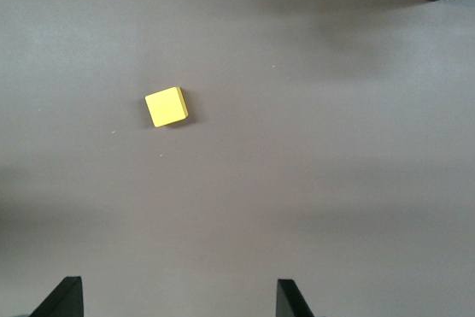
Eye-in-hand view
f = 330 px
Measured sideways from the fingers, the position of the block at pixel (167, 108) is 4 centimeters to the left.
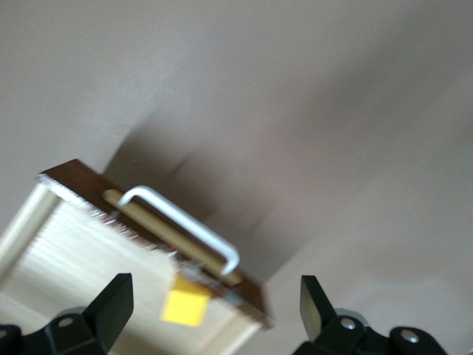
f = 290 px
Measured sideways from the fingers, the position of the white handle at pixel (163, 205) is 8 centimeters to the left.
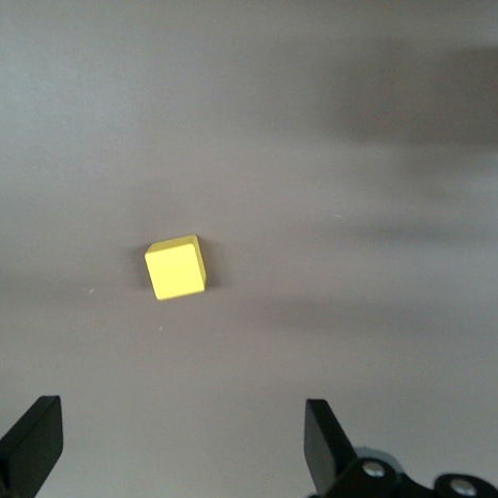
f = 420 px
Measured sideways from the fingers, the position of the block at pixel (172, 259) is 3 centimeters to the left.
